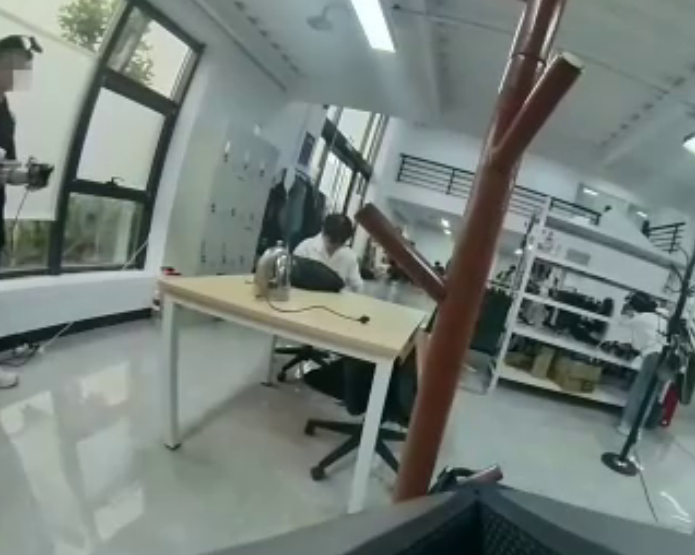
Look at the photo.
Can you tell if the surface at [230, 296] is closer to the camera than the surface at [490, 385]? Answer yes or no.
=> yes
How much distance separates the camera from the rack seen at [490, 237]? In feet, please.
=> 0.8 feet
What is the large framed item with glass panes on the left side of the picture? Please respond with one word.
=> Window
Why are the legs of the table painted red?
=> The legs of the table are white, not red.
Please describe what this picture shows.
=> The picture shows a tilted view of a bright indoor workspace with a glossy floor, a light wooden-topped table, a reddish-brown branched pole in the foreground, storage shelves and several people.
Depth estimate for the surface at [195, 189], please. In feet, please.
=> 10.0 feet
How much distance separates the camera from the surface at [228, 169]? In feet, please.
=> 10.1 feet
